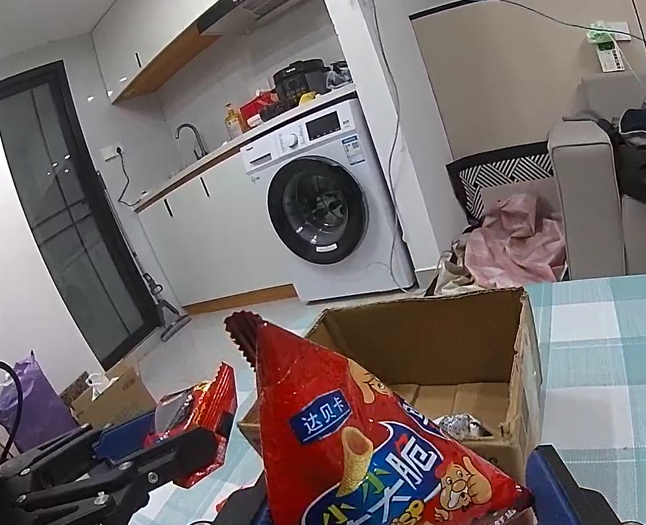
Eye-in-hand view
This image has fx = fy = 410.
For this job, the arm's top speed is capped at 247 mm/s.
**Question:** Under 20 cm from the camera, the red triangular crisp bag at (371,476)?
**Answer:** yes

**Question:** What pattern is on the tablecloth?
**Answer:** Blue and white checks

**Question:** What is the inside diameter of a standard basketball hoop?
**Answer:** 18 inches (about 46 cm)

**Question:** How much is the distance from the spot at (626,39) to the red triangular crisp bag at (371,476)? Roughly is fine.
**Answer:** 213 cm

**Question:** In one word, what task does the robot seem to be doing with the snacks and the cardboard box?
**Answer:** Packing

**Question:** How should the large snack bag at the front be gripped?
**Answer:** Hold it gently so the bag doesn't burst and the snacks inside aren't crushed.

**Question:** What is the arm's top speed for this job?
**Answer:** 247 mm/s

